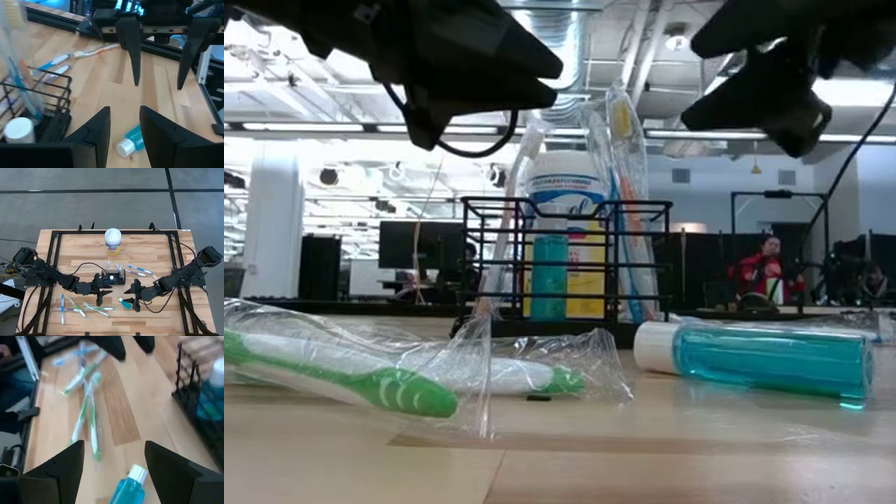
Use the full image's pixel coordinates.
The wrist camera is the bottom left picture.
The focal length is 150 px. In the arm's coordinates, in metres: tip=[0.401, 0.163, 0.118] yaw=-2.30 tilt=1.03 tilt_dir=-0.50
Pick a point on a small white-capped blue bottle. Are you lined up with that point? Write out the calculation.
Small white-capped blue bottle: pixel (221, 387)
Where the gripper would land if it went straight down: (138, 483)
Error right in the picture ≈ 0.111 m
Error up in the picture ≈ 0.079 m
Picture right, in the arm's axes = (cos(yaw), sin(yaw)) = (cos(-2.30), sin(-2.30)) = (-0.666, -0.746)
Picture up, in the arm's axes = (-sin(yaw), cos(yaw)) = (0.746, -0.666)
Move = error right × picture right + error up × picture up = 0.111 × (-0.666, -0.746) + 0.079 × (0.746, -0.666) = (-0.015, -0.135) m
Target = tip + move = (0.401, 0.163) + (-0.015, -0.135) = (0.386, 0.028) m
Distance to move = √((-0.015)² + (-0.135)²) = 0.136 m
Lined up (within 0.02 m)? 0.136 ≥ 0.02, so no
